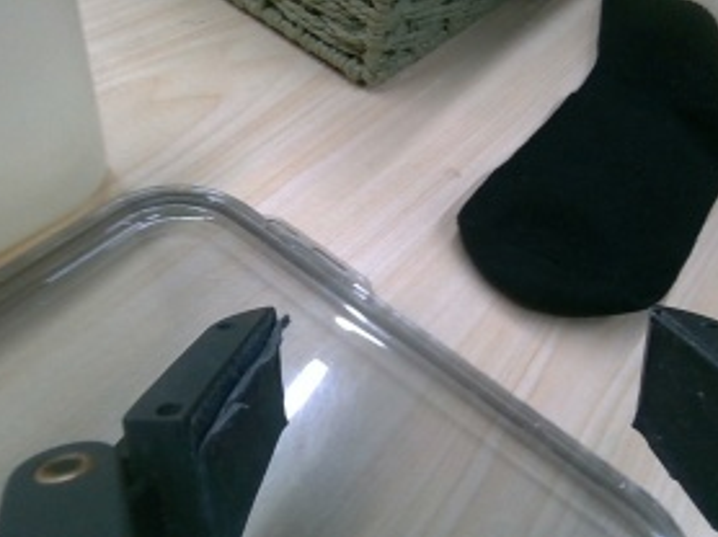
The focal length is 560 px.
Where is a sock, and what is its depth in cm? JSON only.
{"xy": [579, 220], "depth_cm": 21.0}
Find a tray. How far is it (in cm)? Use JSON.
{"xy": [440, 509], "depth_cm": 14.6}
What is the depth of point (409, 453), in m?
0.153
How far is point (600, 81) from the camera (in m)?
0.268
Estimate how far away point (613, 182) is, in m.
0.228
